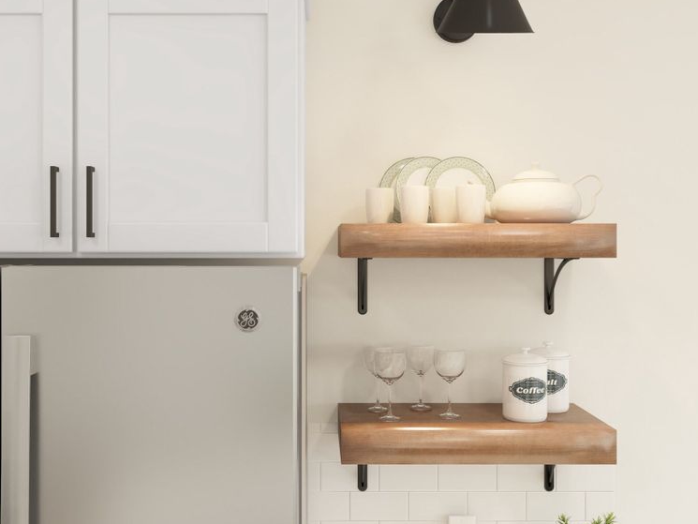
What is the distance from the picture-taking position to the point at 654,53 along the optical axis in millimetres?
1828

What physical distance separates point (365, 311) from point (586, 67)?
0.88 m

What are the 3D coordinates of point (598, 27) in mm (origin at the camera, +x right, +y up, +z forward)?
(664, 625, 1817)

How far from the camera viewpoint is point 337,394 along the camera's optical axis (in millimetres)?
1780

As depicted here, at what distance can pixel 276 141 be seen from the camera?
4.54 ft

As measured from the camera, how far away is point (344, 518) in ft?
5.83

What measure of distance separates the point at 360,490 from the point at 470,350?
0.47m

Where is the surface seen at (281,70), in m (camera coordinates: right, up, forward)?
(-0.14, 0.40, 1.39)

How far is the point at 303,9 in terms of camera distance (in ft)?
4.68

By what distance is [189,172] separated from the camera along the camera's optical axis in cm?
138

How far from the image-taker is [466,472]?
179 cm

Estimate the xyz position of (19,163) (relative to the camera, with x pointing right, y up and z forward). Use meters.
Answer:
(-0.68, 0.20, 1.35)

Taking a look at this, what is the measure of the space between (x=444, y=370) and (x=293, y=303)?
0.55 m

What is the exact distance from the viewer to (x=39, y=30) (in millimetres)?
1362

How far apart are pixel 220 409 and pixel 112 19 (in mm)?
831

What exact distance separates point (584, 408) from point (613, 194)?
1.89 feet

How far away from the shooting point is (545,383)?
5.22 feet

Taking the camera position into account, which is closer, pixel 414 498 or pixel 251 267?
pixel 251 267

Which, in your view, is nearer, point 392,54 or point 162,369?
point 162,369

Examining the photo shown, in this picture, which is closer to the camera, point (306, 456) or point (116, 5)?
point (116, 5)

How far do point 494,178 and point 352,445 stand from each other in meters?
0.80
